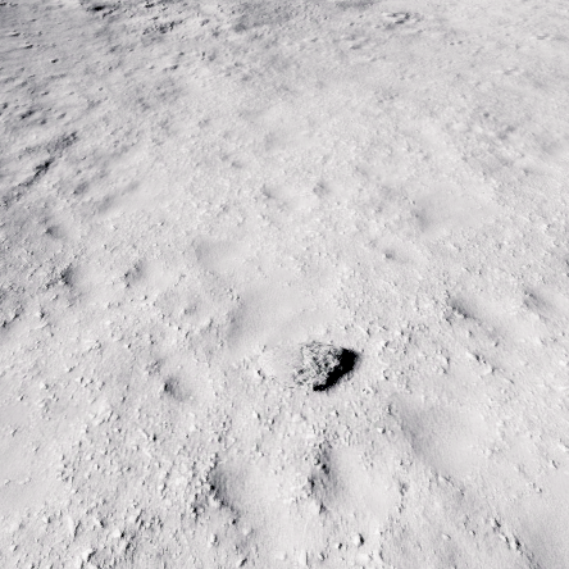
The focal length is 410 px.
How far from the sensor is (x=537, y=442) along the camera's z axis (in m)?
4.76

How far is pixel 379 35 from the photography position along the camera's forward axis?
16.6 meters

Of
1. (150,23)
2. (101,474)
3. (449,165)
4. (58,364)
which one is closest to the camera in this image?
(101,474)

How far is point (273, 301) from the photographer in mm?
6158

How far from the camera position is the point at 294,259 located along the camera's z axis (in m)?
6.90

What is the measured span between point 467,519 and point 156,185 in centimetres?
758

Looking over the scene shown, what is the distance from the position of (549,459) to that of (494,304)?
2302 mm

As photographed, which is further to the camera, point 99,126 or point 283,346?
point 99,126

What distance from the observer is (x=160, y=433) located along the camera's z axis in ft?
14.7

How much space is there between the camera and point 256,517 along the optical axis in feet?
13.0

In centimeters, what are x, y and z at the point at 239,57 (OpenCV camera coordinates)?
(-167, -793, 1454)

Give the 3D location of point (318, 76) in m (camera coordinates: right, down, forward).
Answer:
(0.97, -6.50, 13.32)

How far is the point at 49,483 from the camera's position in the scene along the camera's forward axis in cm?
390

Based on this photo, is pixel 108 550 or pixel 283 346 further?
pixel 283 346

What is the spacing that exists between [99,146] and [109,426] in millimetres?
7323

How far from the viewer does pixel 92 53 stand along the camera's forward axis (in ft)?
44.1

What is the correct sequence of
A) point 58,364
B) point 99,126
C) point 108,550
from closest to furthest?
point 108,550, point 58,364, point 99,126

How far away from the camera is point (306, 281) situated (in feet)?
21.4

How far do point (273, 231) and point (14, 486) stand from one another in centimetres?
536

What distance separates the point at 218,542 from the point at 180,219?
18.0 ft

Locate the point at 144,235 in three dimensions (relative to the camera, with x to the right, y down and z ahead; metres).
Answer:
(-2.57, -0.89, 7.21)

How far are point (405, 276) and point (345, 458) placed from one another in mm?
3225

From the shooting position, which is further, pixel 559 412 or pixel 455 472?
pixel 559 412
